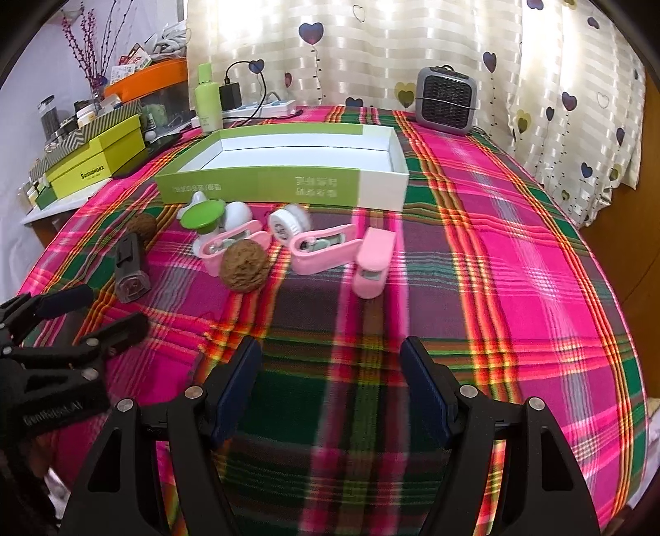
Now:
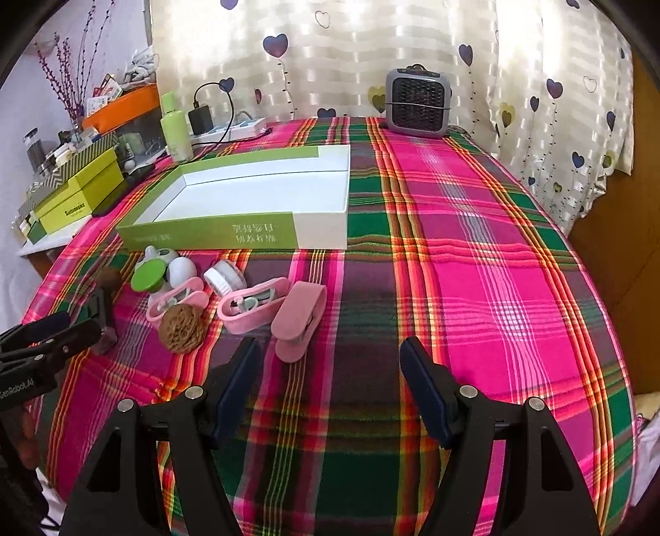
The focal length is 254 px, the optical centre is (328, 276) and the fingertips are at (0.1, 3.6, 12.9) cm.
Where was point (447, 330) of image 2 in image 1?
[496, 282]
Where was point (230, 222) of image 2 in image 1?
[294, 173]
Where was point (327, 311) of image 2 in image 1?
[394, 258]
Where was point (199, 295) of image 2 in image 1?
[263, 235]
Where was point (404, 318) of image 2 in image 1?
[460, 270]
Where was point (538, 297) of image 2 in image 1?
[561, 270]
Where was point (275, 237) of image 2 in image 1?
[337, 192]
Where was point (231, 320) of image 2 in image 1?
[306, 257]
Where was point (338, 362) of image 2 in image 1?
[411, 301]
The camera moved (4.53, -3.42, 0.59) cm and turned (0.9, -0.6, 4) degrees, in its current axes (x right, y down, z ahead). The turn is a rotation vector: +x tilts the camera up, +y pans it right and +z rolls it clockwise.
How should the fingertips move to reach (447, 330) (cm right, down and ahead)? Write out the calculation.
Same point in image 1: (496, 282)
Lens distortion: too large to triangulate
Depth by eye ≈ 14.1 cm
Right of the camera ≈ 7.3 cm
Down from the camera ≈ 3.3 cm
From the fingertips = (right, down, depth) - fingertips = (7.3, 3.3, 14.1) - (0.1, 3.6, 12.9) = (7.2, -0.3, 1.2) cm
Would the fingertips close on that exact spot? no
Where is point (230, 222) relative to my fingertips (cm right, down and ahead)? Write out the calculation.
Same point in image 1: (294, 173)
Lens distortion: small
Corrected for the turn = (294, 173) rotated by (-0.9, 0.6, -4) degrees = (290, 180)
Parallax in x = 290 - 230 = 60 px
Pixels from centre = 290 - 328 = -38 px
Depth = (focal length × move right - pixels from centre × move ahead) / parallax = (254 × 4.53 - (-38) × 0.59) / 60 = (1150.62 - (-22.42)) / 60 = 1173.04 / 60 = 19.6 cm
Right of the camera ≈ -8.0 cm
Down from the camera ≈ -4.5 cm
From the fingertips = (right, down, depth) - fingertips = (-8.0, -4.5, 19.6) - (0.1, 3.6, 12.9) = (-8.1, -8.1, 6.7) cm
Would the fingertips close on that exact spot? no
